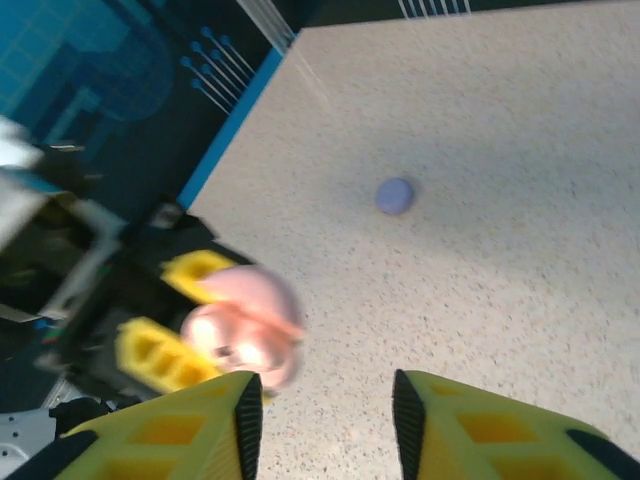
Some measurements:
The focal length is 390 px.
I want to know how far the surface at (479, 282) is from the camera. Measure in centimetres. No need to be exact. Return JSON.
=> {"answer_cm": 41}
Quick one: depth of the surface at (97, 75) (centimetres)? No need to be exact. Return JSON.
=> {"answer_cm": 66}
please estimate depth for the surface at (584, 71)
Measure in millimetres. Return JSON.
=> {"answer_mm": 448}
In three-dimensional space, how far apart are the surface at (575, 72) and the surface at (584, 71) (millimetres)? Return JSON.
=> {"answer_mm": 9}
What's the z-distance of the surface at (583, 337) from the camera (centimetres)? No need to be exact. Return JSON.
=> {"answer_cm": 34}
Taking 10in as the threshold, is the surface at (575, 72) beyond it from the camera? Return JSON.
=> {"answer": true}
